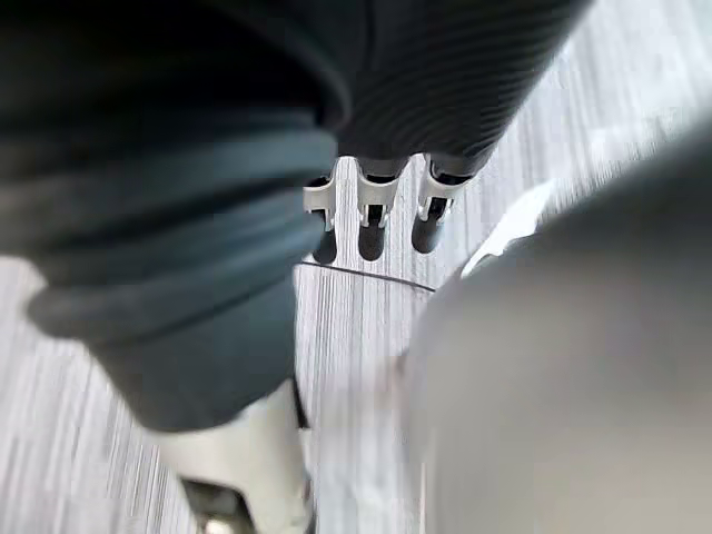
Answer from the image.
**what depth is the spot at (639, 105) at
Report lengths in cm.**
About 49.7 centimeters

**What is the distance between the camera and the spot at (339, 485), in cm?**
About 56.6 centimeters

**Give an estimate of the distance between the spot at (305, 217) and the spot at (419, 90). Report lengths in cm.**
About 3.2 centimeters

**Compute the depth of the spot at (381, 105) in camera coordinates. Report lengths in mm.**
About 65 millimeters

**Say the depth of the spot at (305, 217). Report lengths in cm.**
About 6.3 centimeters

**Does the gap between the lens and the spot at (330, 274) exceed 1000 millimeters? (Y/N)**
N

